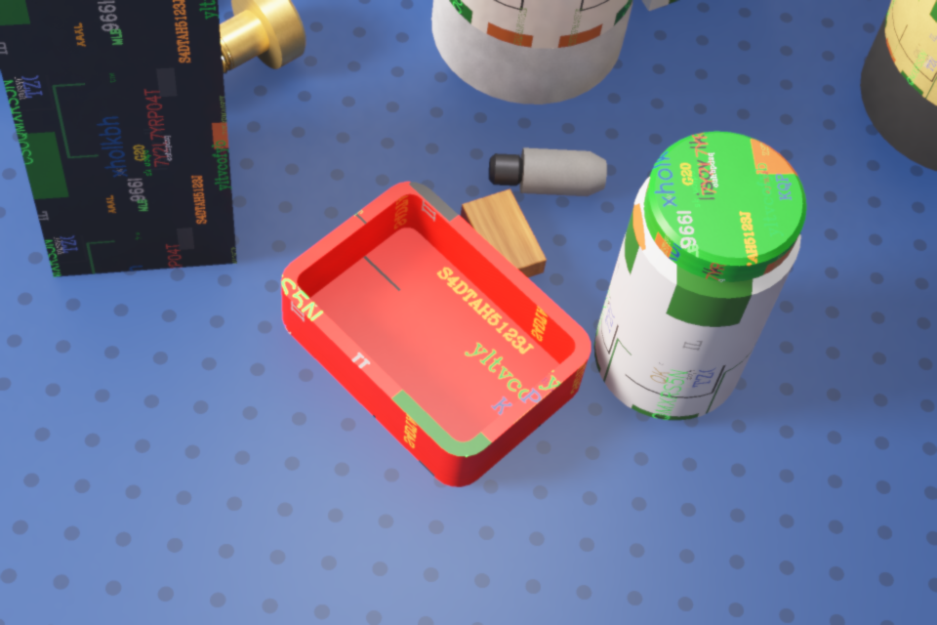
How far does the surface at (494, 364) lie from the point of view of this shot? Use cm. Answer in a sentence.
In this image, the depth of the surface at (494, 364) is roughly 69.8 cm.
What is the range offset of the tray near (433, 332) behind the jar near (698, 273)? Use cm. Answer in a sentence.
The distance from the camera to the tray near (433, 332) exceeds that to the jar near (698, 273) by 10.6 cm.
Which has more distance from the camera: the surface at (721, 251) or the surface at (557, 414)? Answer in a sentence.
When the surface at (557, 414) and the surface at (721, 251) are compared by camera distance, the farther is the surface at (557, 414).
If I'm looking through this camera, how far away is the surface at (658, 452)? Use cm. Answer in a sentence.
The surface at (658, 452) appears at a camera distance of 68.7 cm.
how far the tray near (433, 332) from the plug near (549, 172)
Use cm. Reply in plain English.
Straight-line distance, the tray near (433, 332) to the plug near (549, 172): 8.7 cm.
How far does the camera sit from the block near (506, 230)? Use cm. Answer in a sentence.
Measured from the camera, the block near (506, 230) is 72.0 cm away.
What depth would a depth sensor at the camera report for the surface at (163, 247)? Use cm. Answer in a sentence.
The camera sees the surface at (163, 247) at a depth of 69.5 cm.
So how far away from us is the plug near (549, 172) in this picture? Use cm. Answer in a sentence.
Relative to the camera, the plug near (549, 172) sits at a depth of 72.8 cm.
